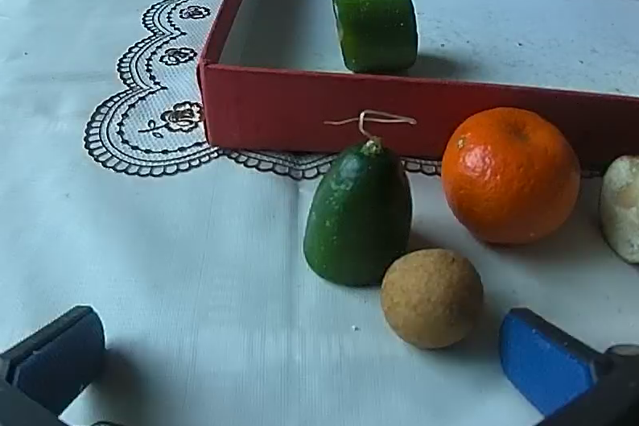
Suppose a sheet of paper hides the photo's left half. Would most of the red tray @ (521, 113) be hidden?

No

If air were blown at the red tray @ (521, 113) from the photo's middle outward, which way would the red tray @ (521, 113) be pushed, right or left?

Right

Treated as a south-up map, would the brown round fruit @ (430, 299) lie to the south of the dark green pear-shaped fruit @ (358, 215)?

No

